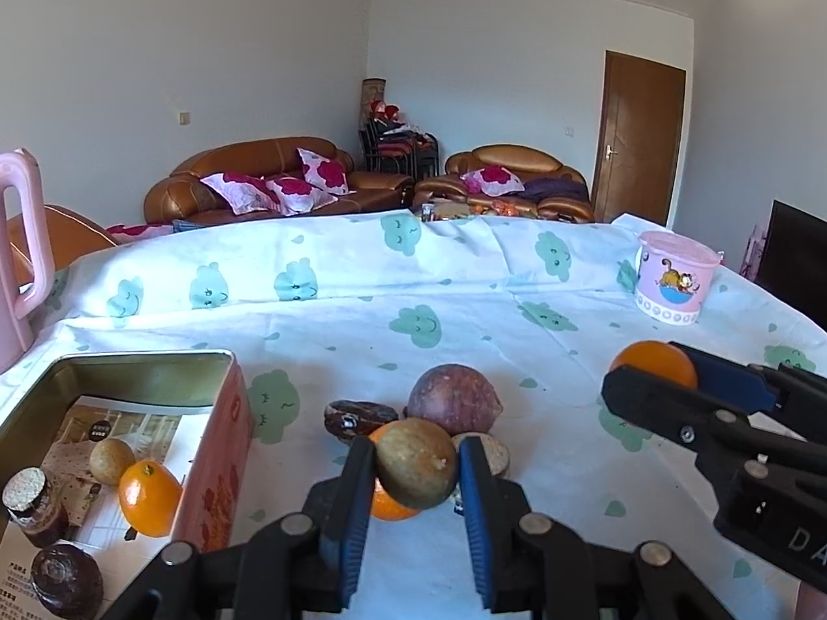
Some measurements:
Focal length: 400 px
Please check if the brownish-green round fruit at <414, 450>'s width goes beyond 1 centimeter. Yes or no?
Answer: yes
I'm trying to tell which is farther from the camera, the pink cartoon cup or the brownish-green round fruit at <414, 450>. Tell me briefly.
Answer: the pink cartoon cup
